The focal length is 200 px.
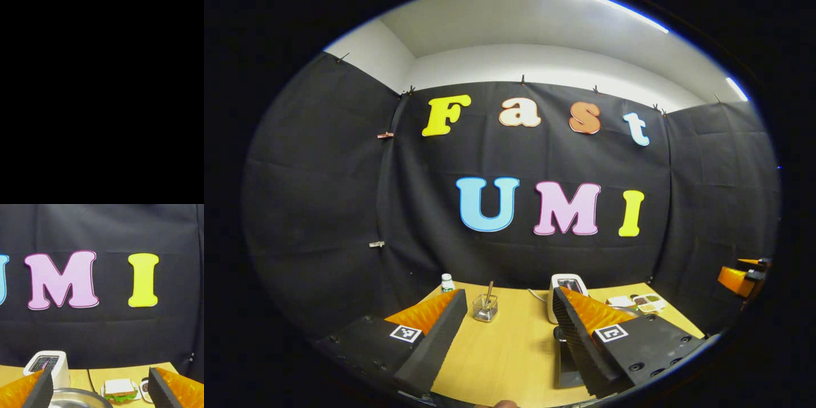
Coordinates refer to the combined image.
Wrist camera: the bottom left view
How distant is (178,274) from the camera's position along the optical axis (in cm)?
102.8

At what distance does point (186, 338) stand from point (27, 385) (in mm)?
1128

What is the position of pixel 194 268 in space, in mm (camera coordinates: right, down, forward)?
(542, -236, 1034)

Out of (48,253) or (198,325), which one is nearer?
(48,253)

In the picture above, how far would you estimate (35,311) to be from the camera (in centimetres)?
96.6

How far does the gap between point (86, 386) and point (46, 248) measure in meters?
0.765

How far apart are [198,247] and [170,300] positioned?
1.355 ft

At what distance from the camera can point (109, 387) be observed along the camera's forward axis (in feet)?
2.172

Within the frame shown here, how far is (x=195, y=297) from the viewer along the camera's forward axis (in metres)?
1.058

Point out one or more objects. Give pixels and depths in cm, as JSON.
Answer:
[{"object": "white appliance", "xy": [49, 363], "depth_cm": 67.9}, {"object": "plated sandwich", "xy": [121, 390], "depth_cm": 62.8}]

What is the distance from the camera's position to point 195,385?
4.27 inches

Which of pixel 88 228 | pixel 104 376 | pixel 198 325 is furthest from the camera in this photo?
pixel 198 325

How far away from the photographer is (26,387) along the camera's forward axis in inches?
4.59

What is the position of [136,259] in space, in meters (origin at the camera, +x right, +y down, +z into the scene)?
(0.183, -0.275, 0.990)

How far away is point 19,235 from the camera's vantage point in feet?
2.936

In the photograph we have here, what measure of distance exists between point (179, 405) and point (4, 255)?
103.8 centimetres

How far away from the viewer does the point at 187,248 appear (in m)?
1.016
